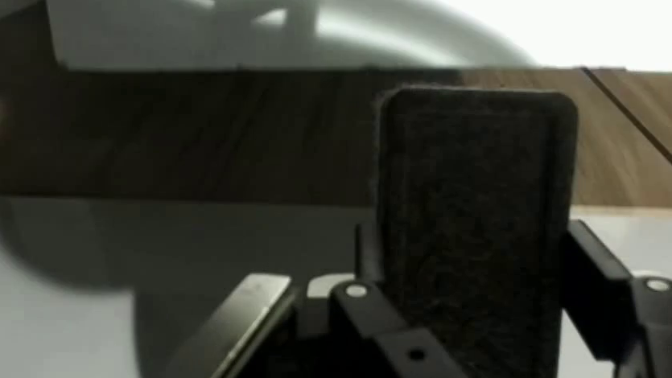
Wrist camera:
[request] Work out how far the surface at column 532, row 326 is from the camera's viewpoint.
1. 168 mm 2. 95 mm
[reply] 1. 168 mm
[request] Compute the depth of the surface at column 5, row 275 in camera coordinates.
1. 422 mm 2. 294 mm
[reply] 1. 422 mm
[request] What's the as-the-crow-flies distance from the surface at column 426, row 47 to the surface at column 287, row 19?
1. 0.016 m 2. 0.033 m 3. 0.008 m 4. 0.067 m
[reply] 4. 0.067 m
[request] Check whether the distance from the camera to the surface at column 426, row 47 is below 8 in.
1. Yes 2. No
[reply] 2. No
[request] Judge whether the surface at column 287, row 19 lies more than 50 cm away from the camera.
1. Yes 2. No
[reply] 2. No
